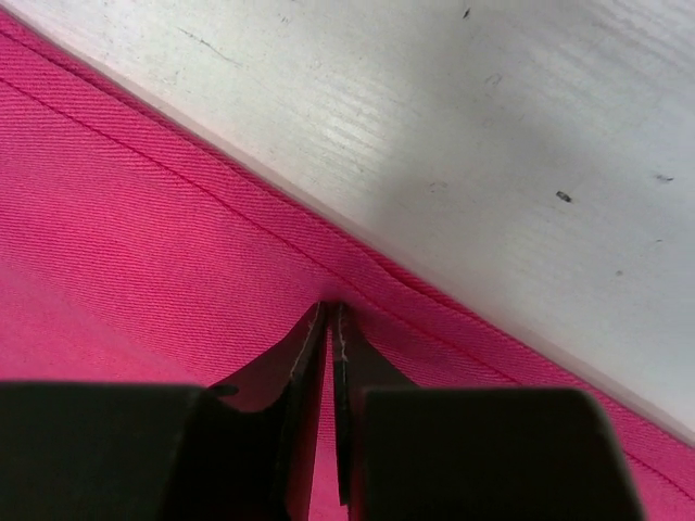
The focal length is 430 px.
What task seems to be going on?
Handling fabric, perhaps to fold it

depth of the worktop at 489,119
10.4 cm.

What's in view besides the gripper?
Pink stitched fabric, scuffed white surface

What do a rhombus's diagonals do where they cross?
They bisect each other at right angles.

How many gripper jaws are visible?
Two

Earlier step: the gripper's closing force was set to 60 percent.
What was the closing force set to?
60 percent

